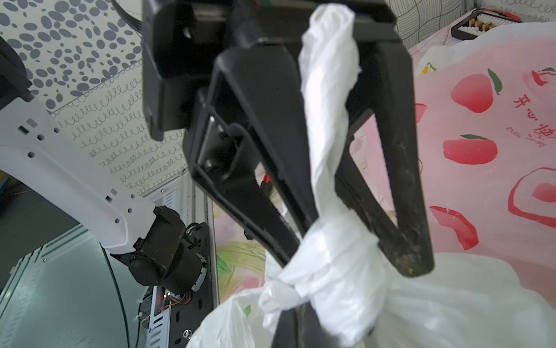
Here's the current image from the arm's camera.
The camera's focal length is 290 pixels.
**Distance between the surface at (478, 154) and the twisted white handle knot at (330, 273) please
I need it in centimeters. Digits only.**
31.3

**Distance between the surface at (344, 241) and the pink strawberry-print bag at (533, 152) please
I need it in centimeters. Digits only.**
31.8

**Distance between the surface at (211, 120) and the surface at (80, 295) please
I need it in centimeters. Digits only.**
69.8

